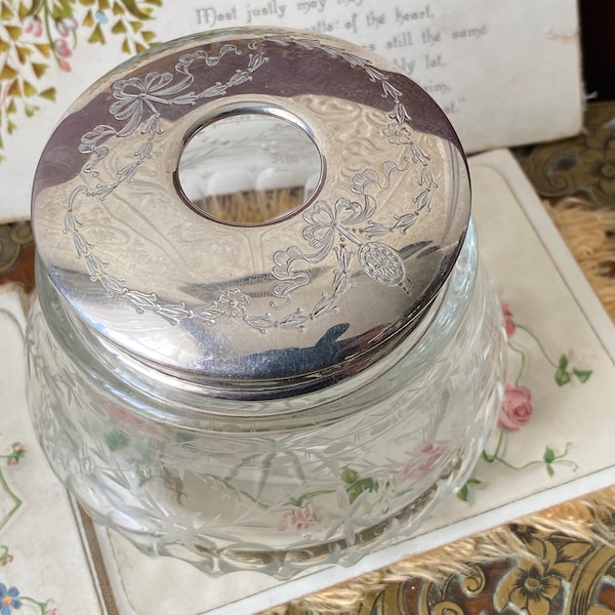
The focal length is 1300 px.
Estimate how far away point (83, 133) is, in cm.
25.6
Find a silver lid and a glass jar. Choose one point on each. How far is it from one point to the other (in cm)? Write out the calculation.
Silver lid: pixel (239, 265), depth ≈ 24.2 cm
Glass jar: pixel (260, 308), depth ≈ 24.0 cm
Gap across the image ≈ 0.9 cm
Depth gap = 24.2 − 24.0 = 0.2 cm
Straight-line distance = √(gap across the image² + depth gap²) = √(0.9² + 0.2²) = 0.9 cm
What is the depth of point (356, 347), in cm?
24.1
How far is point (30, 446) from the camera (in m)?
0.340
